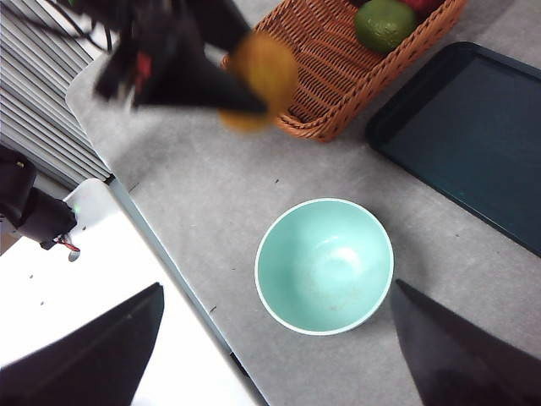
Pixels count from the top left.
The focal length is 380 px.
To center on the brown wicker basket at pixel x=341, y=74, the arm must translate right.
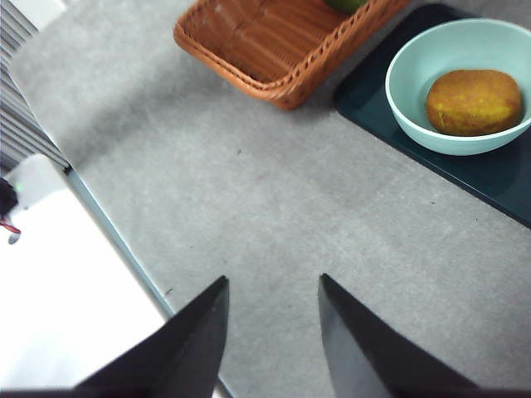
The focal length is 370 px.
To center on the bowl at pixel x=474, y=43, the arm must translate right.
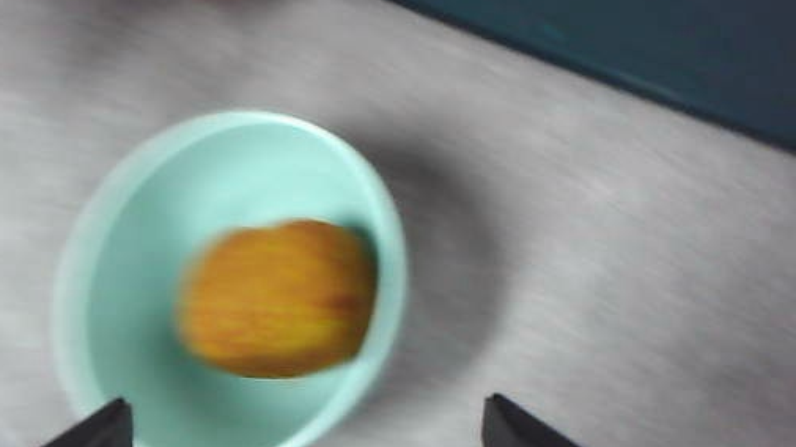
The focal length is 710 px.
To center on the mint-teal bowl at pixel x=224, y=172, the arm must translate left.
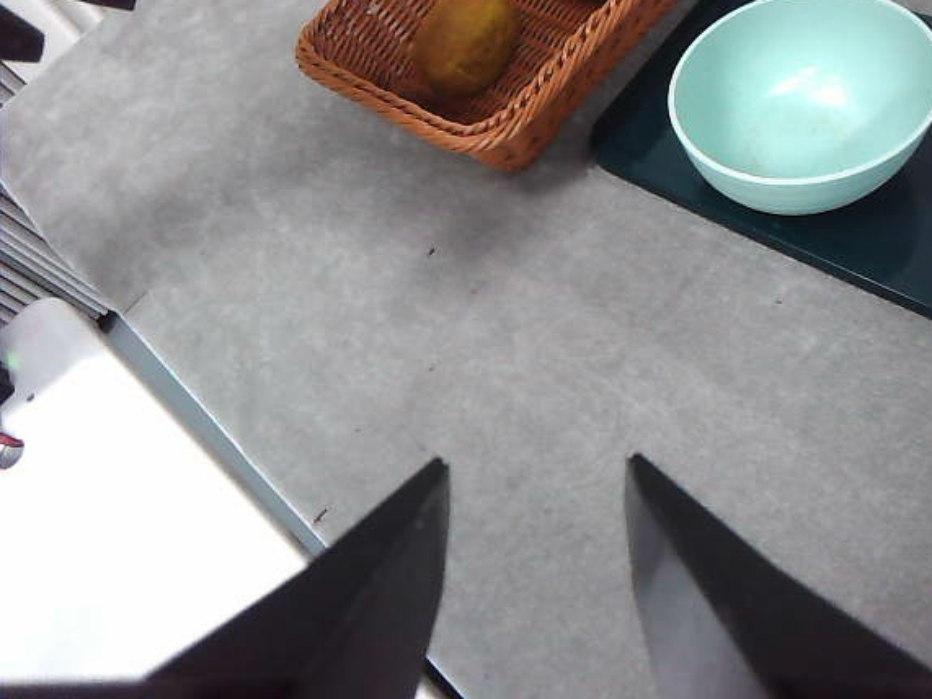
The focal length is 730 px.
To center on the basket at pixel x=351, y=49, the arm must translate left.
